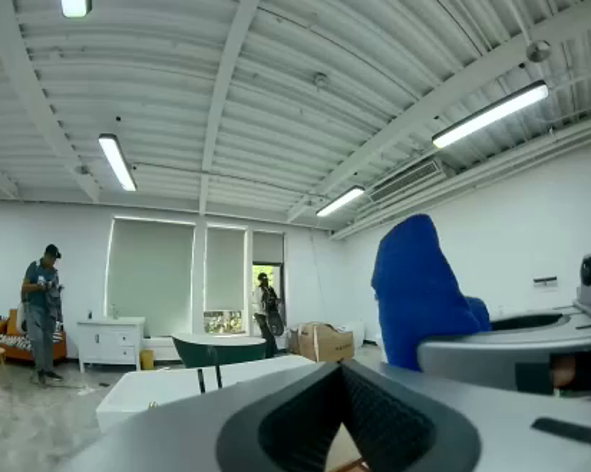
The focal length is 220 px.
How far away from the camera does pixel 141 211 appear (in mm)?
3846

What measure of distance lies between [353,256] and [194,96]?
13.933 ft

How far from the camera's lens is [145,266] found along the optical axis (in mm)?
3693

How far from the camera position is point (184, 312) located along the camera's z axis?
12.465 feet

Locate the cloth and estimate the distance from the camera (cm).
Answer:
(421, 287), 11.5 cm

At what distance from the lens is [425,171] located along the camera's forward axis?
272.7cm

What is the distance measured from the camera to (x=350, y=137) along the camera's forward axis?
8.093 ft

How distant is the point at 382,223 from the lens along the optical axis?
4.22 meters

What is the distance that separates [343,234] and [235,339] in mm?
3114

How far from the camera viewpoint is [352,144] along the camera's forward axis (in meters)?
2.60

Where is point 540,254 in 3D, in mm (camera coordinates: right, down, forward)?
(3028, 168, 1683)

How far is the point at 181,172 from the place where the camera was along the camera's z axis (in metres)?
3.15

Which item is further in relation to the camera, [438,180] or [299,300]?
[299,300]

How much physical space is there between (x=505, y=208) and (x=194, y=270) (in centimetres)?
523.8

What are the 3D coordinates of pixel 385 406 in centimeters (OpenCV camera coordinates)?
(3.1, 6.5, 6.3)

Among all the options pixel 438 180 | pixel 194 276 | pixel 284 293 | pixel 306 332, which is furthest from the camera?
pixel 284 293

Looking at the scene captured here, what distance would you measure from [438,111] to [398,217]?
2422 millimetres

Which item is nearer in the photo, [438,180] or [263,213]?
[438,180]
